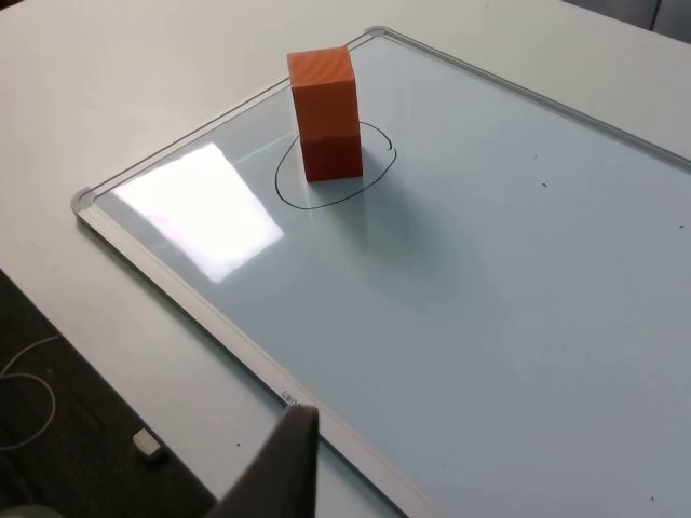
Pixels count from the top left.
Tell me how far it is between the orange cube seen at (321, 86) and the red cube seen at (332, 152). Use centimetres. roughly 6.5 centimetres
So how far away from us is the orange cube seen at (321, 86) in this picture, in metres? roughly 0.496 metres
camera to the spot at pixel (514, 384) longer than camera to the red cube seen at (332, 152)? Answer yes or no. no
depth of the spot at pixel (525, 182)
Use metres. roughly 0.560 metres
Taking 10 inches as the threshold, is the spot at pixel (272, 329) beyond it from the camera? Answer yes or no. yes
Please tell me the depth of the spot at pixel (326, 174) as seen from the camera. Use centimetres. roughly 56.6 centimetres
